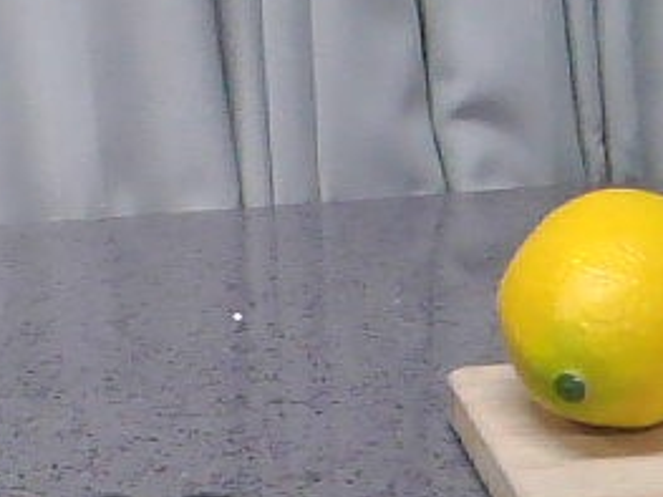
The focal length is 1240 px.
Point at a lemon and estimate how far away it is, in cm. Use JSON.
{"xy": [623, 288], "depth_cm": 34.6}
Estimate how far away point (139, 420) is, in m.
0.450
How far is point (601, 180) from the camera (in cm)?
73.8
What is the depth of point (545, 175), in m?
0.741
